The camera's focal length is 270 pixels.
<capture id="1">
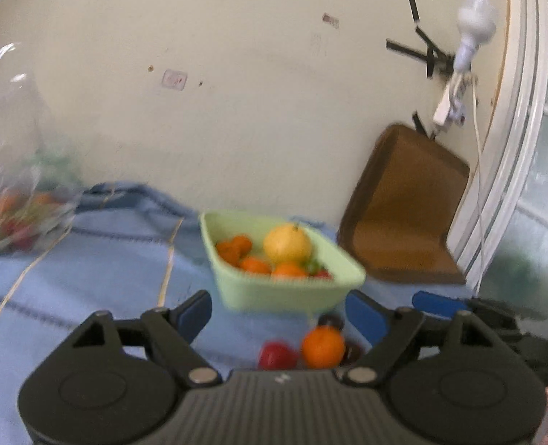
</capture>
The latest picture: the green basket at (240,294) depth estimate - 0.234 m
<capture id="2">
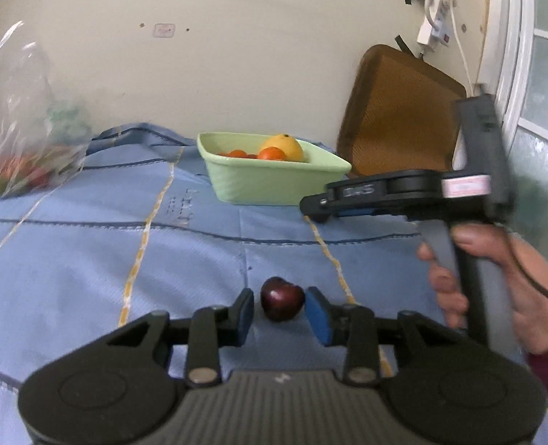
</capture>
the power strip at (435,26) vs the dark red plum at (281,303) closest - the dark red plum
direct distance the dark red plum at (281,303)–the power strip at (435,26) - 0.555 m
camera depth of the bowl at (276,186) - 0.274 m
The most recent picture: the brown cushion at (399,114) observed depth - 0.480 m
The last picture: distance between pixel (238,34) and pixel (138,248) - 0.363 m
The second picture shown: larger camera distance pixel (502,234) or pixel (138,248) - pixel (138,248)
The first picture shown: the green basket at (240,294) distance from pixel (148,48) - 0.339 m
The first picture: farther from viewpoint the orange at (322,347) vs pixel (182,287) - pixel (182,287)
